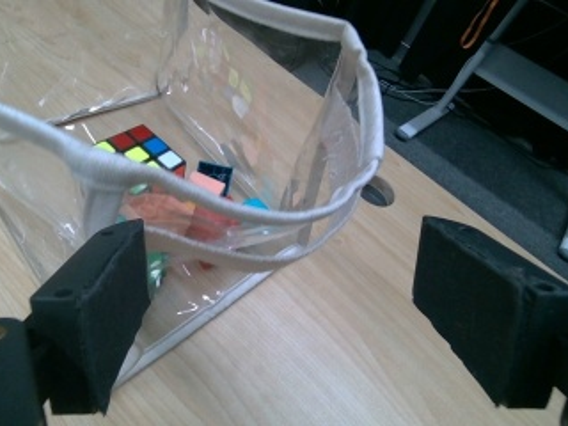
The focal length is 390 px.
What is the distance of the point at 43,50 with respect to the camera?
41.6 centimetres

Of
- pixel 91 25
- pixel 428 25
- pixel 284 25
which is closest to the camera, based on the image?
pixel 284 25

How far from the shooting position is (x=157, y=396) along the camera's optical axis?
0.246 metres

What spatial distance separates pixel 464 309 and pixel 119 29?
21.34 inches

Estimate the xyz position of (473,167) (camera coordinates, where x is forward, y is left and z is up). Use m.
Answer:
(1.803, -0.839, 0.203)

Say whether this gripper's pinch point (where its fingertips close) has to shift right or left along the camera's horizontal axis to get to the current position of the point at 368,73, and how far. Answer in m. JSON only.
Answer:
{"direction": "right", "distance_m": 0.039}

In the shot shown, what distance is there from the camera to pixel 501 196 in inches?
68.38

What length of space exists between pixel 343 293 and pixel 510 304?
11.09 inches

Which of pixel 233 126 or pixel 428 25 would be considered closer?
pixel 233 126

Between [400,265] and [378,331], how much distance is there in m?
0.080

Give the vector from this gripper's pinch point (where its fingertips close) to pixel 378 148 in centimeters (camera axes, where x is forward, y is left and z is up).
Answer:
(4.5, -3.9, 3.2)

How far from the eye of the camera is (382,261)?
1.261 feet

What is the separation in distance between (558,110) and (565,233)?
1.714 ft

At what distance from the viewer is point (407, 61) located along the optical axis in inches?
83.29

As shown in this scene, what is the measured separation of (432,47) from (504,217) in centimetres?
95.5

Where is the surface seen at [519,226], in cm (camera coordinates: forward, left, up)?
(164.4, -94.5, -5.4)

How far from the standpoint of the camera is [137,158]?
0.940 feet

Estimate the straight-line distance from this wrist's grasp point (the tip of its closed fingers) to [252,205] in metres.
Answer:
0.220

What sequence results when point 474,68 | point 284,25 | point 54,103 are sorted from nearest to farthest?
point 284,25 → point 54,103 → point 474,68

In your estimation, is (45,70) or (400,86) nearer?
(45,70)

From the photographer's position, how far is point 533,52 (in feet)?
5.860

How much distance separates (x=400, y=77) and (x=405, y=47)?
0.218 metres

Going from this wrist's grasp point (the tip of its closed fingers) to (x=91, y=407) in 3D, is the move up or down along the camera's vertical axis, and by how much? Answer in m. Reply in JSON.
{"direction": "down", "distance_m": 0.027}

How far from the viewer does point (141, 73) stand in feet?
1.455

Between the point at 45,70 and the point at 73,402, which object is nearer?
the point at 73,402

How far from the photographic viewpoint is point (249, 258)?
0.153 metres

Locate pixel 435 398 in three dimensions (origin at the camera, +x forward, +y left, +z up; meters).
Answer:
(0.313, -0.118, -0.146)
